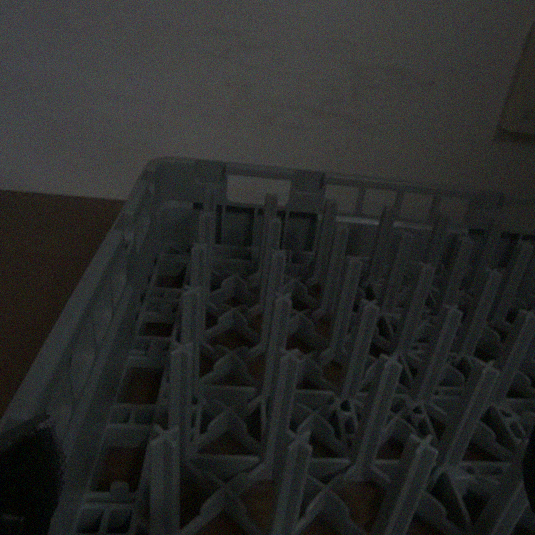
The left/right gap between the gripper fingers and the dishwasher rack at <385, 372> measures 50 millimetres right.
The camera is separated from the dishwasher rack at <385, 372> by 259 millimetres.
